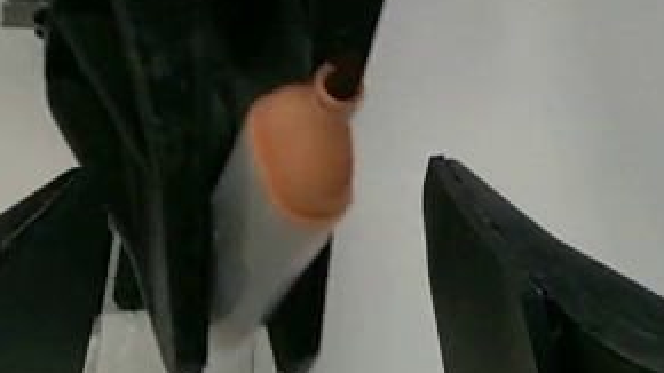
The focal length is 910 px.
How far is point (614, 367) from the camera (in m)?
0.067
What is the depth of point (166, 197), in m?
0.164
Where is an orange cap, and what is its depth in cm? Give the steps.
Pixel: (298, 127)
Endpoints: (293, 219), (306, 82)
Span in pixels = sqrt((306 - 293)^2 + (219 - 82)^2) = 138 px
Actual span: about 2.1 cm
Depth = focal length * actual span / span in pixels = 910 * 2.1 / 138 = 13.8 cm
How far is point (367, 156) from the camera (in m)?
0.502
